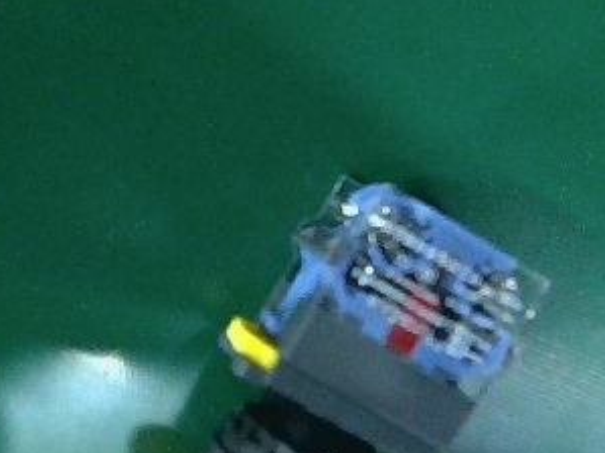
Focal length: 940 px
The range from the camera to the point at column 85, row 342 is 16.9 centimetres.
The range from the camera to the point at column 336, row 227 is 16.7 centimetres.
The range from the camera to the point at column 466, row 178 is 17.6 centimetres.
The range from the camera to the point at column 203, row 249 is 16.9 centimetres.
